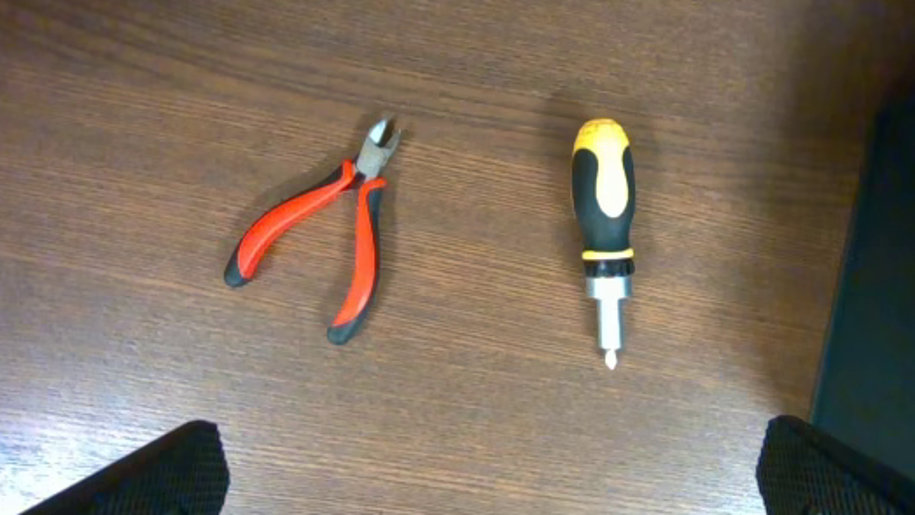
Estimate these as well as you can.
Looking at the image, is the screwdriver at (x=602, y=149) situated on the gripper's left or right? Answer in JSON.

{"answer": "right"}

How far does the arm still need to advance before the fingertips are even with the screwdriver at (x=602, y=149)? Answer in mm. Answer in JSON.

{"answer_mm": 185}

